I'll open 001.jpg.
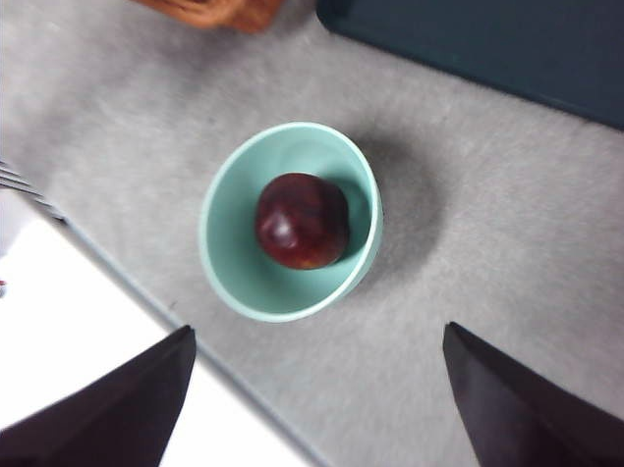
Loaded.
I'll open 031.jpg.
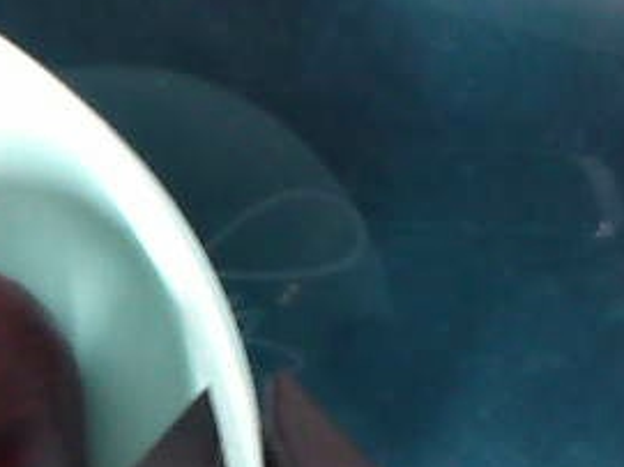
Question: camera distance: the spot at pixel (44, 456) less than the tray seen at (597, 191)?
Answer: Yep.

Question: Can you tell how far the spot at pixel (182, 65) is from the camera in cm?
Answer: The range from the camera to the spot at pixel (182, 65) is 15.1 centimetres.

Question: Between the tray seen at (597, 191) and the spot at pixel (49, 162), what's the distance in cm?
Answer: The actual distance between the tray seen at (597, 191) and the spot at pixel (49, 162) is close to 7.3 centimetres.

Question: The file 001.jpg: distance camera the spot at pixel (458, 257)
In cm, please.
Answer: The estimated depth of the spot at pixel (458, 257) from the camera is 26.5 centimetres.

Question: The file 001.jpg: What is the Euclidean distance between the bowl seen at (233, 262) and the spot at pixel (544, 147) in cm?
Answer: In the real scene, the bowl seen at (233, 262) and the spot at pixel (544, 147) are separated by 20.1 centimetres, point to point.

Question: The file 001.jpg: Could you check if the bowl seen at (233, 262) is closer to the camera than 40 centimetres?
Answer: Yep.

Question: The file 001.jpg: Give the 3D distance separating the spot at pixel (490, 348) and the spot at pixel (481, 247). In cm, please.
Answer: The direct distance between the spot at pixel (490, 348) and the spot at pixel (481, 247) works out to 16.9 centimetres.

